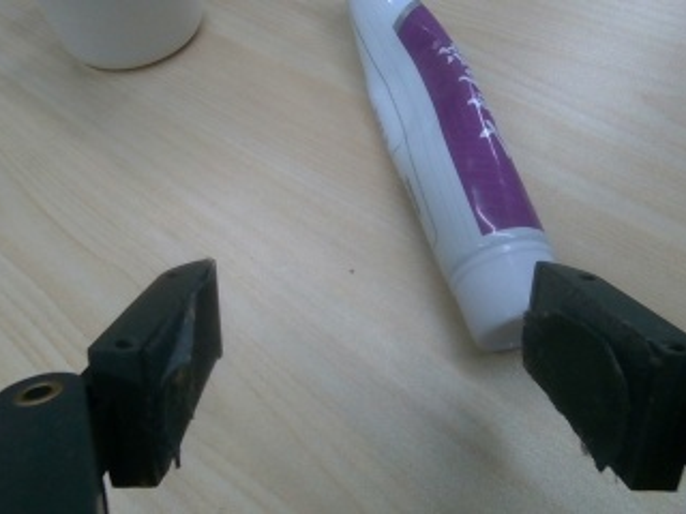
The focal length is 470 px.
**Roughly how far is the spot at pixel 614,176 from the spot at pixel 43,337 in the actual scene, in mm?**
200 mm.

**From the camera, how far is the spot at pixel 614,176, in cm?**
16.6 cm.

